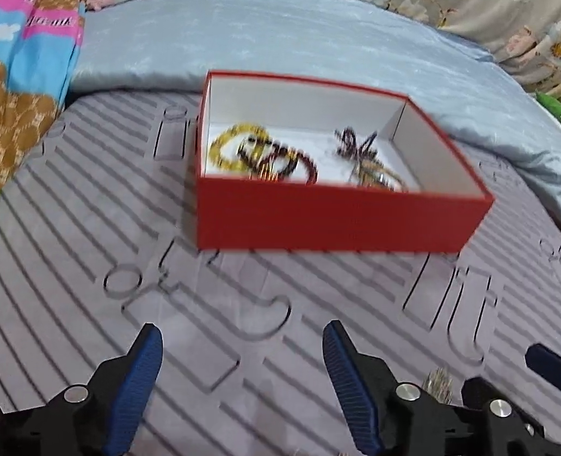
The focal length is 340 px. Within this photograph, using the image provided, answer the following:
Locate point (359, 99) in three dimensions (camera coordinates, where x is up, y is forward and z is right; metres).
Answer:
(0.141, 0.347, 0.090)

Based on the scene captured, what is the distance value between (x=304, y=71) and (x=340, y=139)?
0.484 feet

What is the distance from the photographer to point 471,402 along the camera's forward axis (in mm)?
130

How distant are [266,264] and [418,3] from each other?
1.20 metres

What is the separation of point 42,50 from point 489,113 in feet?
2.44

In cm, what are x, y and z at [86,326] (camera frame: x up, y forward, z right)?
(-5.9, 17.1, -11.6)

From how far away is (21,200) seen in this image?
0.22m

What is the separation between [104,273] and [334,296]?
0.511ft

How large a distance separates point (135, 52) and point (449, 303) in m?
0.48

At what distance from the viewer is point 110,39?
438mm

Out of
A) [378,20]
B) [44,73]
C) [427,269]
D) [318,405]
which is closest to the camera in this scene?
[318,405]

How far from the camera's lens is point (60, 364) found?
0.15 m

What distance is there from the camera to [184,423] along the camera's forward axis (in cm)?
14.9

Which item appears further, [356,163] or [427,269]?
[356,163]

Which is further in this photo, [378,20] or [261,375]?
[378,20]

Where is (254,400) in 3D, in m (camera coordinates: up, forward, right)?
(-0.094, 0.165, -0.012)

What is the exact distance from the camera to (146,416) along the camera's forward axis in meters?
0.15

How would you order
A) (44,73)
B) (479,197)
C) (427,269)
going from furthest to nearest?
(44,73)
(427,269)
(479,197)

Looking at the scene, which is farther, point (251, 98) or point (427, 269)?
point (251, 98)

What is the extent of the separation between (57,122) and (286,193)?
31.1cm

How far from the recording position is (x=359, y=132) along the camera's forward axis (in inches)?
14.84

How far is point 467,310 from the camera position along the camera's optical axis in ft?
0.76

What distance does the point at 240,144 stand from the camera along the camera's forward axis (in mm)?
324
